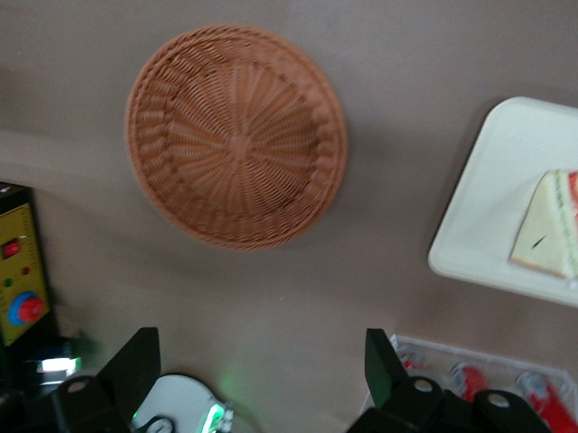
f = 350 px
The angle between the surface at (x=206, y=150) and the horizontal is 5°.
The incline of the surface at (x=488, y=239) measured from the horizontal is 0°.
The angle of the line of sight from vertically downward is 25°.
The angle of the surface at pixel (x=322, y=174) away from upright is 38°.
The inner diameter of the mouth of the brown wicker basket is 11 in.
